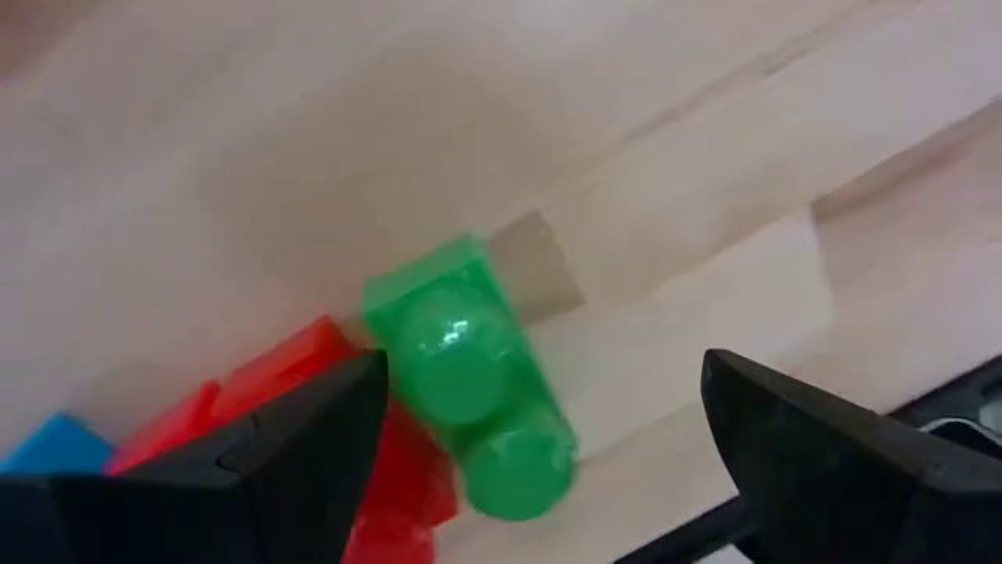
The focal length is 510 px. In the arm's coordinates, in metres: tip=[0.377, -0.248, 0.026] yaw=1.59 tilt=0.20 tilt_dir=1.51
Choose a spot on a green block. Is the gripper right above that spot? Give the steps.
Green block: at (465, 376)
Going straight down, the gripper lands at: (515, 310)
Gap right in the image ≈ -0.018 m
Gap up in the image ≈ 0.002 m
Image right, in the arm's axes = (cos(yaw), sin(yaw)) = (cos(1.59), sin(1.59)) = (-0.019, 1.000)
Image up, in the arm's axes = (-sin(yaw), cos(yaw)) = (-1.000, -0.019)
Move = gap right × image right + gap up × image up = -0.018 × (-0.019, 1.000) + 0.002 × (-1.000, -0.019) = (-0.002, -0.018) m
Target = tip + move = (0.377, -0.248) + (-0.002, -0.018) = (0.375, -0.266) m
Length of the move = √((-0.002)² + (-0.018)²) = 0.018 m
Lined up (within 0.02 m)? 0.018 < 0.02, so yes
